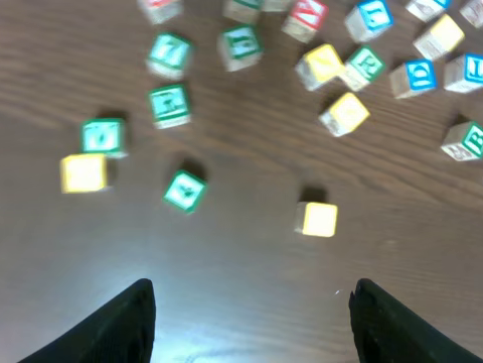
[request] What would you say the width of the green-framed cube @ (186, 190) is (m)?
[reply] Around 0.030 metres
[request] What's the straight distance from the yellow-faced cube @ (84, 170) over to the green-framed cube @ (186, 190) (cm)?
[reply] Around 8.8 centimetres
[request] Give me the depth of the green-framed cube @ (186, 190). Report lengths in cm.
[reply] Around 29.4 centimetres
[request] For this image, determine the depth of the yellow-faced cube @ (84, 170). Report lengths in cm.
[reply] Around 27.9 centimetres
